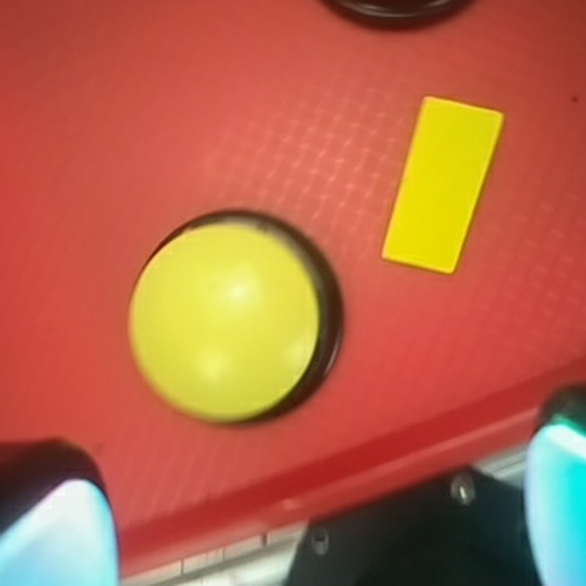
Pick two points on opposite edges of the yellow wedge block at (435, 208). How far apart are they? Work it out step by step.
Physical size ≈ 7.3 cm
Endpoints: (420, 267), (464, 105)
Size in pixels = √((464 - 420)² + (267 - 105)²) = 168 px
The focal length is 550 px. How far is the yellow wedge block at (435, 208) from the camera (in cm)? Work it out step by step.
Depth = focal length · physical size / size in pixels = 550 · 7.3 / 168 = 23.9 cm
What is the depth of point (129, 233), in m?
0.264
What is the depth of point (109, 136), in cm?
26.8
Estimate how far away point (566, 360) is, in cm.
23.7
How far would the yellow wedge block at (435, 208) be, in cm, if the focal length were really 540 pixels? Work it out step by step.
Depth = focal length · physical size / size in pixels = 540 · 7.3 / 168 = 23.5 cm
